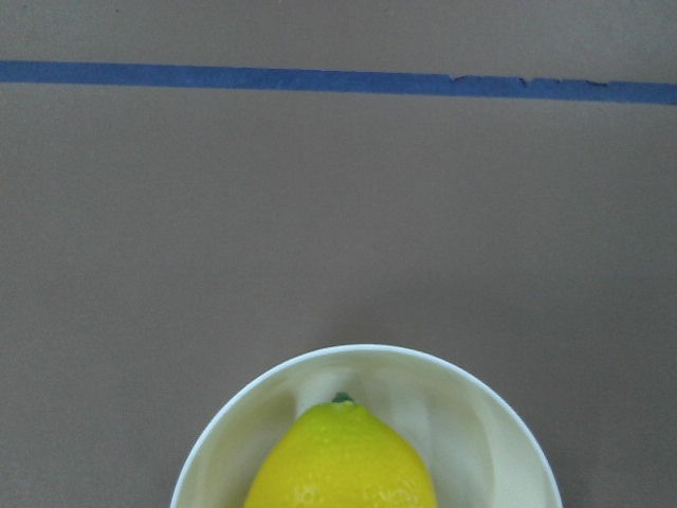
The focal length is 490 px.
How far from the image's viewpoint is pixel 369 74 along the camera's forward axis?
219 mm

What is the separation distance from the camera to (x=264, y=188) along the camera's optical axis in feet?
0.695

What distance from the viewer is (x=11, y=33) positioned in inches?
8.41

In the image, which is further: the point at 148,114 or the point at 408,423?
the point at 148,114

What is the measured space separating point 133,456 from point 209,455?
0.047 metres

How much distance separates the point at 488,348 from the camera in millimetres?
209

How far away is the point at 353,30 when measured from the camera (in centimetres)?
22.0

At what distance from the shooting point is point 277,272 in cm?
20.9

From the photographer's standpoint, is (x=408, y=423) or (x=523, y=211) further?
(x=523, y=211)

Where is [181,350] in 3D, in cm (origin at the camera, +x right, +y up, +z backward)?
(-6.5, -3.9, -20.4)

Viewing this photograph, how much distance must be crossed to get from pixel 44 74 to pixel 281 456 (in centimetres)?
18.8

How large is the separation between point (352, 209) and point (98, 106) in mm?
118

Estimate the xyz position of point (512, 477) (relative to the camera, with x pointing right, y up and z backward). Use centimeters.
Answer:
(6.4, -8.1, -18.0)

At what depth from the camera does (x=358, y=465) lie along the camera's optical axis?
0.150m

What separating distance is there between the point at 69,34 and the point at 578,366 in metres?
0.263

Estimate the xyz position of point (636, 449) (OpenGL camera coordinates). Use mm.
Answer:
(126, -81, -207)

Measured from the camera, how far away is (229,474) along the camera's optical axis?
18.1cm

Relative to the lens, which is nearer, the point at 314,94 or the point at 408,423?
the point at 408,423

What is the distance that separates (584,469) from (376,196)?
0.474ft

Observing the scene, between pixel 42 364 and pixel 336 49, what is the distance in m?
0.183

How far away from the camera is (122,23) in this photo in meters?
0.216
